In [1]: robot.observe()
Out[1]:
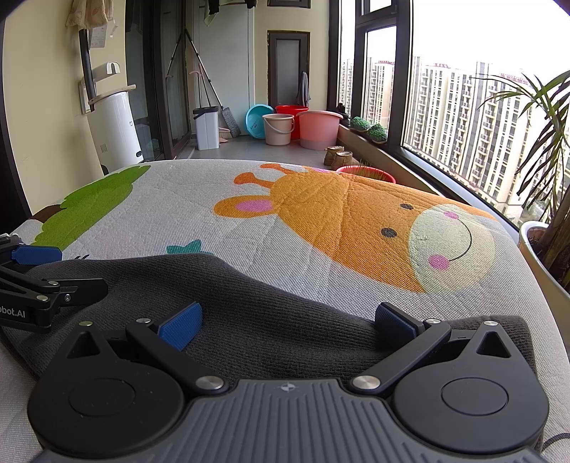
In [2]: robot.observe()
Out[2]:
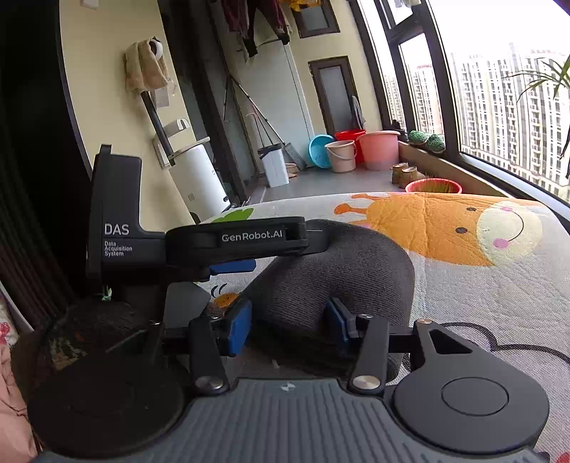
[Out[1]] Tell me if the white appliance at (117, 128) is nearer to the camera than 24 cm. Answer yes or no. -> No
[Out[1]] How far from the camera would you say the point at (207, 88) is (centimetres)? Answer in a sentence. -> The point at (207, 88) is at a depth of 228.7 cm.
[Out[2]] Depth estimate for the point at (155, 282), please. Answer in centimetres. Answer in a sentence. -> The point at (155, 282) lies at roughly 15.2 cm from the camera.
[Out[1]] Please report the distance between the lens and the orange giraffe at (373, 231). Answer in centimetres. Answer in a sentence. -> From the look of it, the orange giraffe at (373, 231) is 22.9 cm from the camera.
